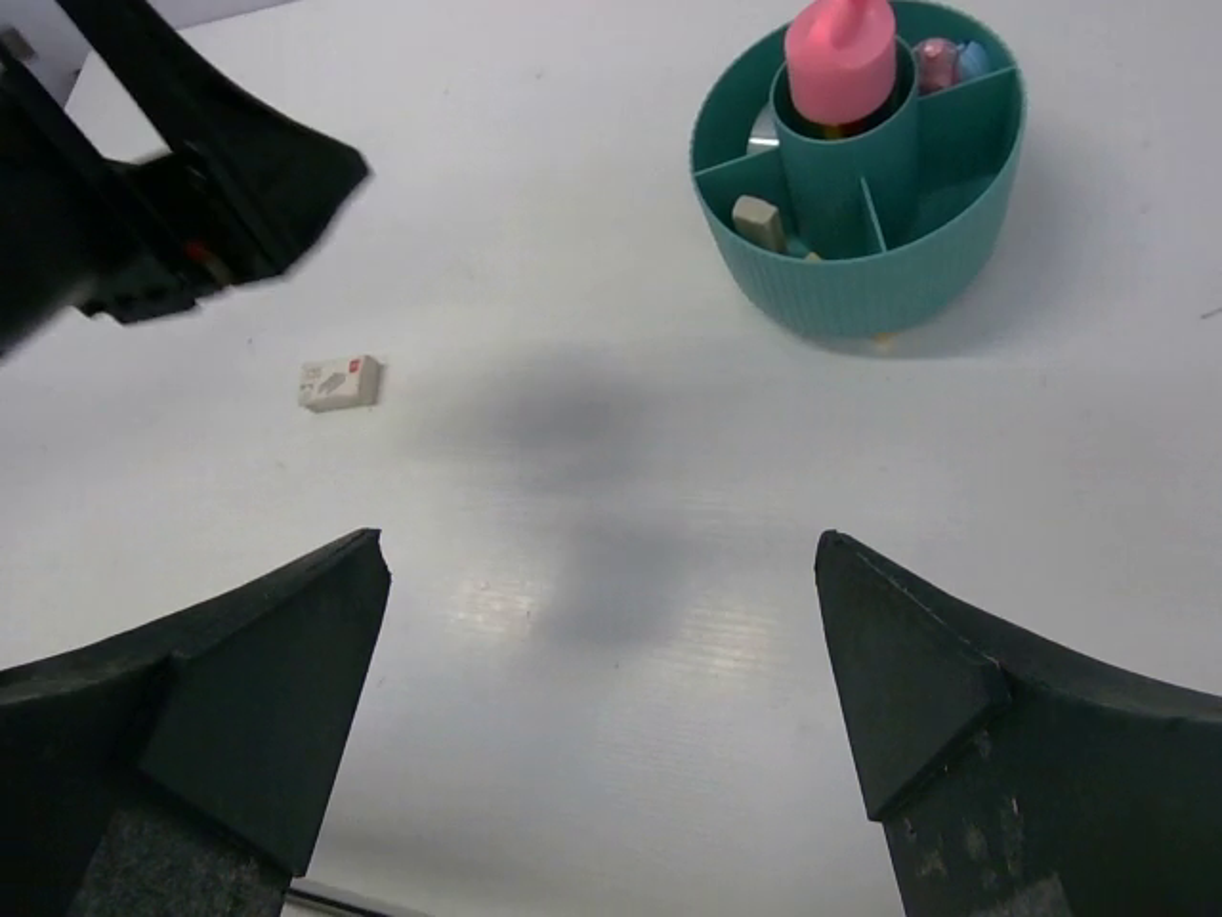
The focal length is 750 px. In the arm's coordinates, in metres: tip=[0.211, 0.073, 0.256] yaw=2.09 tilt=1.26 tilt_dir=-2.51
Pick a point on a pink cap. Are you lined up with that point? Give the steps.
Pink cap: pixel (842, 39)
Where the gripper would land if lowered vertically: (792, 662)
Gap right in the picture ~ 0.061 m
Gap up in the picture ~ 0.211 m
Picture right, in the arm's axes = (cos(yaw), sin(yaw)) = (cos(2.09), sin(2.09)) = (-0.496, 0.868)
Picture up, in the arm's axes = (-sin(yaw), cos(yaw)) = (-0.868, -0.496)
Move = gap right * picture right + gap up * picture up = 0.061 * (-0.496, 0.868) + 0.211 * (-0.868, -0.496) = (-0.213, -0.052) m
New position = tip + move = (0.211, 0.073) + (-0.213, -0.052) = (-0.002, 0.021) m
Distance to move = sqrt((-0.213)**2 + (-0.052)**2) = 0.219 m
Lined up (within 0.02 m)? 0.219 >= 0.02, so no
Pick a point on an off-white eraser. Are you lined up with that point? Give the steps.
Off-white eraser: pixel (333, 383)
Where the gripper would land if lowered vertically: (792, 662)
Gap right in the picture ~ -0.287 m
Gap up in the picture ~ 0.188 m
Picture right, in the arm's axes = (cos(yaw), sin(yaw)) = (cos(2.09), sin(2.09)) = (-0.496, 0.868)
Picture up, in the arm's axes = (-sin(yaw), cos(yaw)) = (-0.868, -0.496)
Move = gap right * picture right + gap up * picture up = -0.287 * (-0.496, 0.868) + 0.188 * (-0.868, -0.496) = (-0.021, -0.342) m
New position = tip + move = (0.211, 0.073) + (-0.021, -0.342) = (0.190, -0.269) m
Distance to move = sqrt((-0.021)**2 + (-0.342)**2) = 0.343 m
Lined up (within 0.02 m)? 0.343 >= 0.02, so no
